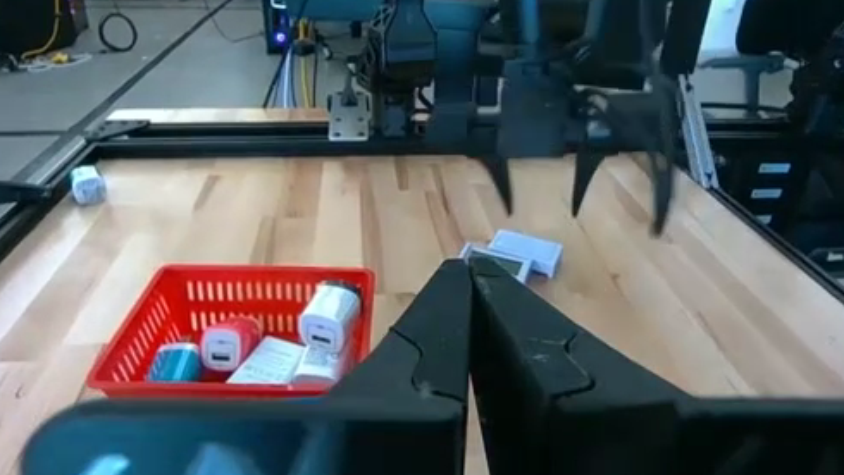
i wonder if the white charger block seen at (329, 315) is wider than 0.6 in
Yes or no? Yes
